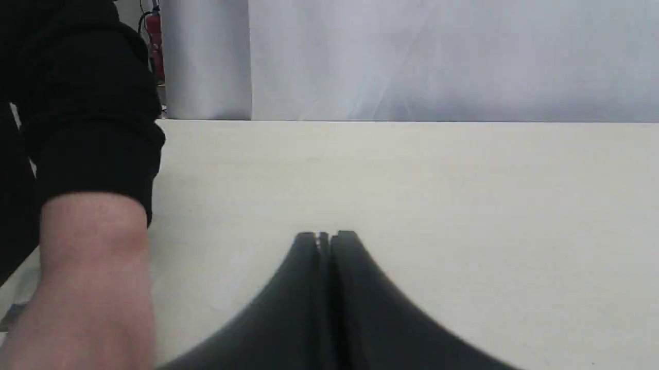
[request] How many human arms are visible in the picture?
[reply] One arm.
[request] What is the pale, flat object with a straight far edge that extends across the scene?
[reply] It is a tabletop.
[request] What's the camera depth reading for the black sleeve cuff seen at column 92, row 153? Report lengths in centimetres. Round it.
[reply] It's about 39 cm away.
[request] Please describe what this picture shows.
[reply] The picture shows a bare, pale tabletop with a person's arm in a dark sleeve on the left, a dark gripper at the bottom and a whitish sheet hanging in the background.
